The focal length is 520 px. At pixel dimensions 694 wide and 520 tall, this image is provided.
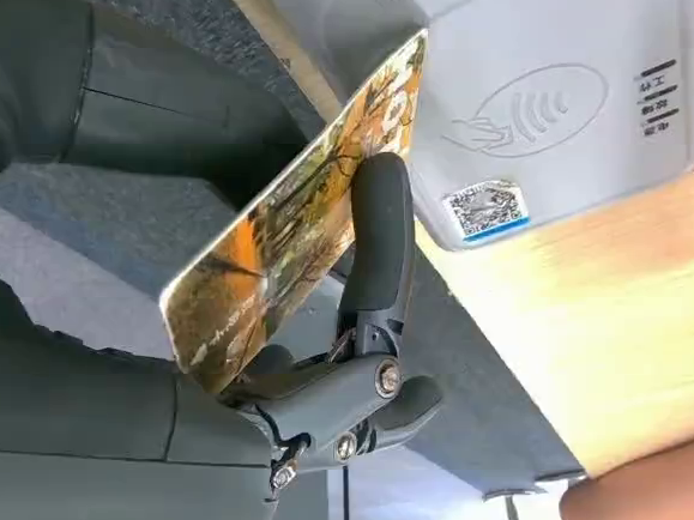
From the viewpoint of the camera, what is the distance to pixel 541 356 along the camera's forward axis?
0.291 m

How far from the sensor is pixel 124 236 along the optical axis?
130.2cm

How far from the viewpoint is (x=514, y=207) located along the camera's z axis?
6.29 inches

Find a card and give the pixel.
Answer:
(297,228)

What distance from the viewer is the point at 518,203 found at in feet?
0.519

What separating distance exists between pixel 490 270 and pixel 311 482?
1.083m

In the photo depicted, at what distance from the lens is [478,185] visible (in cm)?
15.2

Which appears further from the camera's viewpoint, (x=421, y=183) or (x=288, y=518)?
(x=288, y=518)

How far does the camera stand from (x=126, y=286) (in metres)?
1.471

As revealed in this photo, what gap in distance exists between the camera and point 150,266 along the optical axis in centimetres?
140.5

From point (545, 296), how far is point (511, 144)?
5.05 inches

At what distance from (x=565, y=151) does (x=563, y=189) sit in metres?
0.015

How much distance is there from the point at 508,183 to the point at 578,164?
0.77 inches

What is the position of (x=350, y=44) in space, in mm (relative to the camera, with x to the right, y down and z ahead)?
(1, -53, 127)

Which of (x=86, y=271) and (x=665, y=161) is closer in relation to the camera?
(x=665, y=161)

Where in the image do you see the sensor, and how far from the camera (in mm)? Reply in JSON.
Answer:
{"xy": [561, 103], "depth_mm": 133}

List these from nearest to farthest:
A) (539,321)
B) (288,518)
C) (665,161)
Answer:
(665,161) < (539,321) < (288,518)

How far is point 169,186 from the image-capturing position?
46.41 inches

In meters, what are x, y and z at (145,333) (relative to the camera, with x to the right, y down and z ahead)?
(-0.659, 0.241, 1.666)
